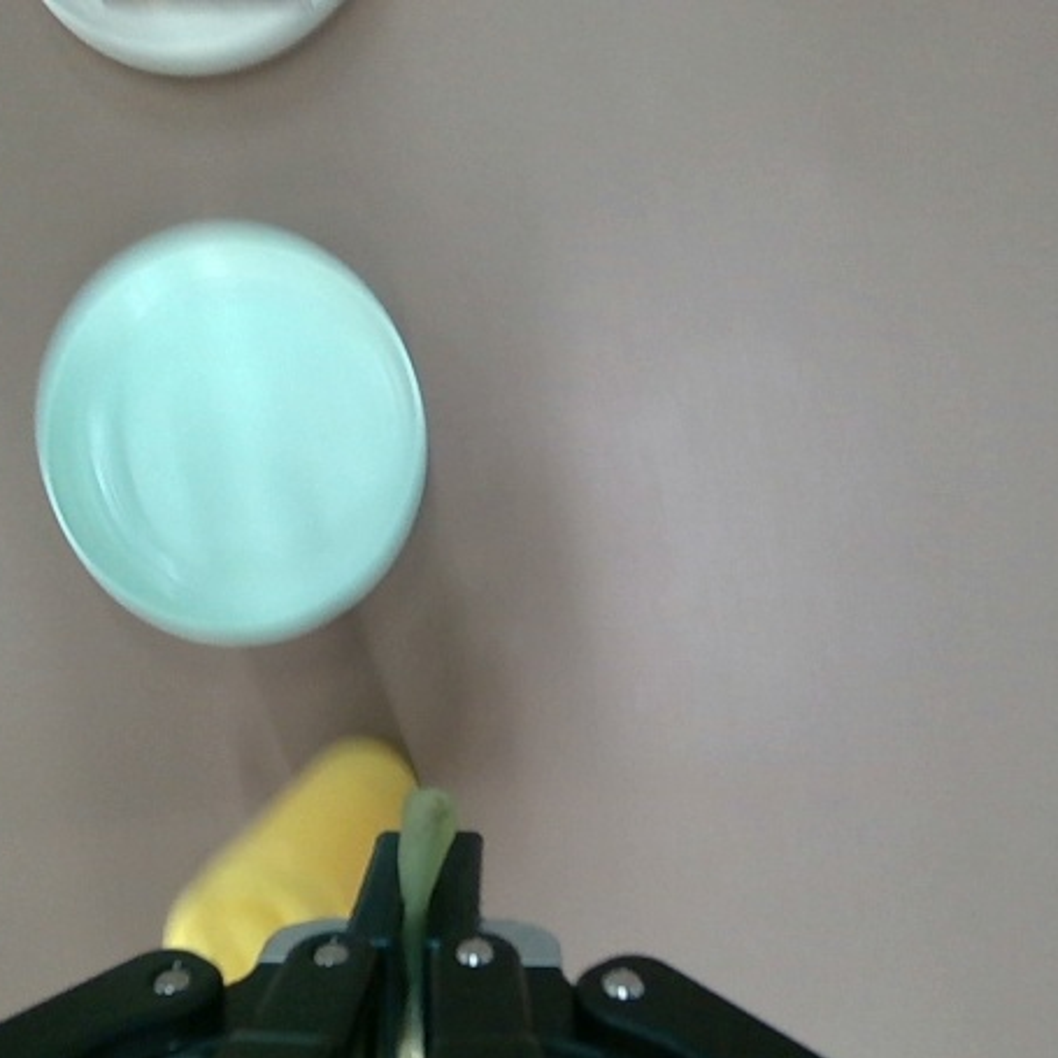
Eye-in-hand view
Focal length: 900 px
the mint-green plate span across: 0.195 m
